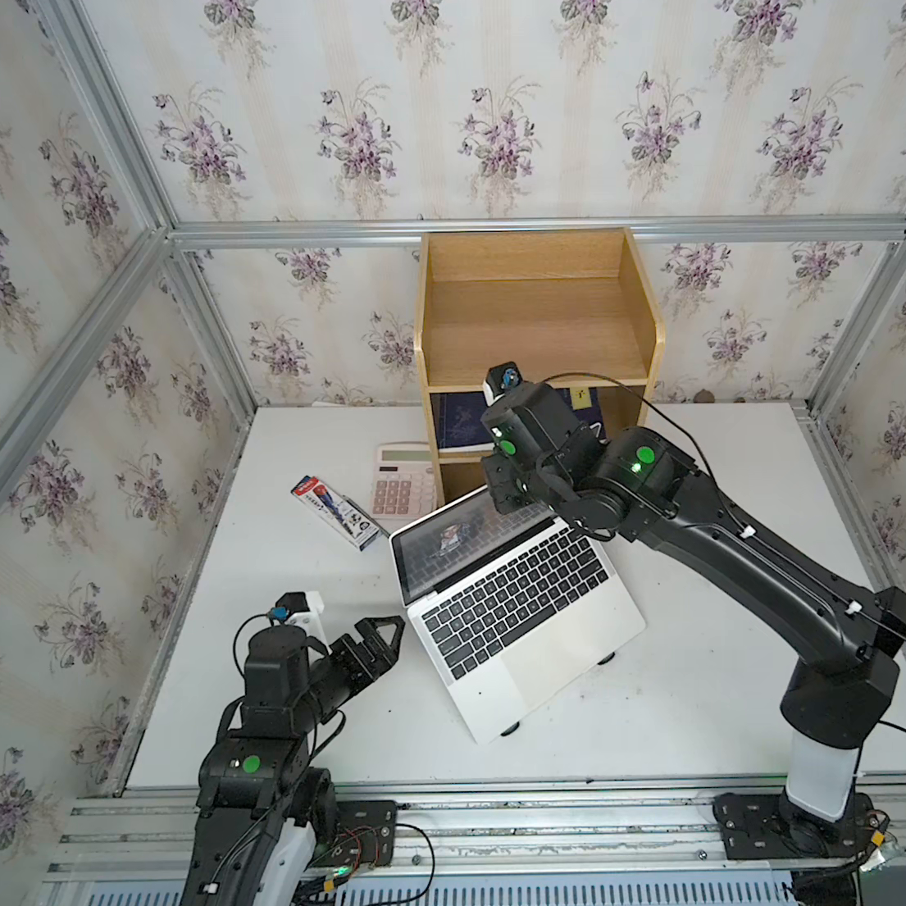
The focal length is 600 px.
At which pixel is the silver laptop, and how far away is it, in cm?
(507, 611), 85.7 cm
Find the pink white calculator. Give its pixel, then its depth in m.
(403, 478), 1.075 m
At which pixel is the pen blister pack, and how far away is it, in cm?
(340, 512), 104.3 cm
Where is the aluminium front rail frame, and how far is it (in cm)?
(645, 853), 73.9 cm
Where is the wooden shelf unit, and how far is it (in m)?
(577, 312), 0.918 m
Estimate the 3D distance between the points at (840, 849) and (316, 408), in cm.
112.4
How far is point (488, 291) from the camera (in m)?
0.951
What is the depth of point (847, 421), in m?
1.204
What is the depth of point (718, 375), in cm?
123.6
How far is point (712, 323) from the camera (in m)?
1.145
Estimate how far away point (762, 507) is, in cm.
107.4
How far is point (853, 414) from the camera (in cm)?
118.3
